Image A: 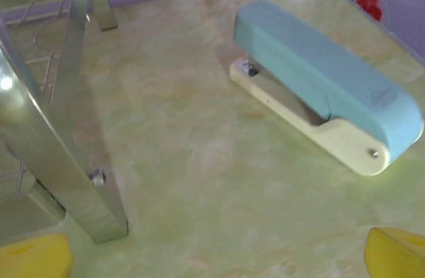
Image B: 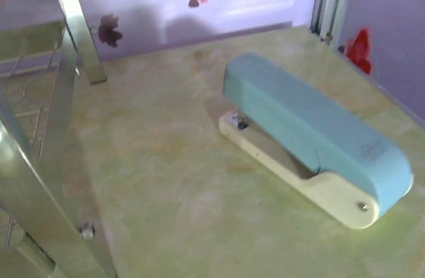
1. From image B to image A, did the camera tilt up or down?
Down.
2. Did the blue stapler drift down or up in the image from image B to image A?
Up.
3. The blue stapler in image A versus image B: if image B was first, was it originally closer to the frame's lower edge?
Yes.
